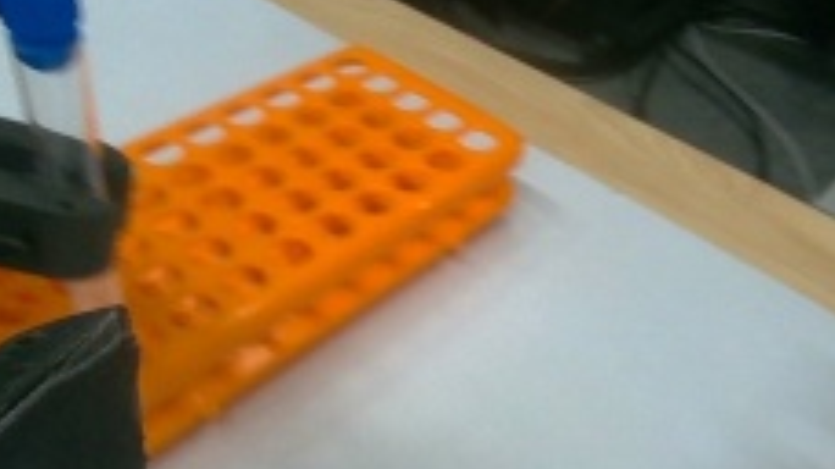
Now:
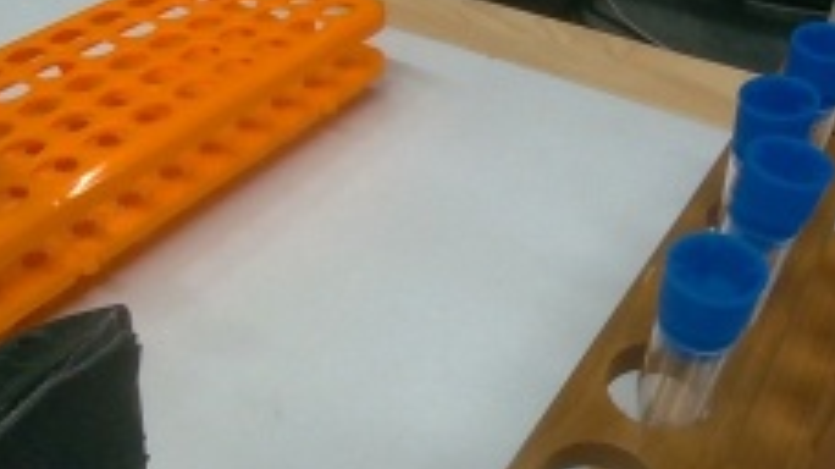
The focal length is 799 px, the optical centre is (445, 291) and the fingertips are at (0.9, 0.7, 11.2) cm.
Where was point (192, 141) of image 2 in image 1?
[329, 285]
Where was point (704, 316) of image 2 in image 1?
out of view
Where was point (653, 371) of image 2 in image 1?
out of view
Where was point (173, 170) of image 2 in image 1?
[307, 309]
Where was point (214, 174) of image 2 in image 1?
[339, 310]
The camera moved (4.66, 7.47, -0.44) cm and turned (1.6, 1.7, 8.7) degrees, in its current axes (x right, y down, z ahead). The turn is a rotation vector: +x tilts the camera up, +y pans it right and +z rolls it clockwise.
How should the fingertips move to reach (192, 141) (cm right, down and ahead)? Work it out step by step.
Same point in image 1: (329, 285)
Lens distortion: small
Without the rotation = (329, 285) rotated by (-1.6, -1.7, -8.7) degrees = (307, 327)
Shift in y = 327 − 141 = 186 px
Pixels from centre = 327 − 291 = 36 px
Depth = (focal length × move down − pixels from centre × move ahead) / shift = (799 × 7.47 − 36 × (-0.44)) / 186 = (5968.53 − (-15.84)) / 186 = 5984.37 / 186 = 32.2 cm
Right of the camera = (x − centre x) × depth / focal length = (192 − 445) × 32.2 / 799 = -10.2 cm
Down from the camera = (y − centre y) × depth / focal length = (141 − 291) × 32.2 / 799 = -6.0 cm
Offset = (right, down, depth) − fingertips = (-10.2, -6.0, 32.2) − (0.9, 0.7, 11.2) = (-11.1, -6.7, 21.0) cm
If I closed now, would that point be between the fingertips? no
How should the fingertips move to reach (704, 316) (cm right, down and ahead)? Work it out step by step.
Same point in image 1: out of view, so can't triangulate
Depth ≈ 12.7 cm
Right of the camera = (x − centre x) × depth / focal length = (704 − 445) × 12.7 / 799 = 4.1 cm
Down from the camera = (y − centre y) × depth / focal length = (316 − 291) × 12.7 / 799 = 0.4 cm
Offset = (right, down, depth) − fingertips = (4.1, 0.4, 12.7) − (0.9, 0.7, 11.2) = (3.2, -0.3, 1.5) cm
If I closed now, would that point be between the fingertips? maybe
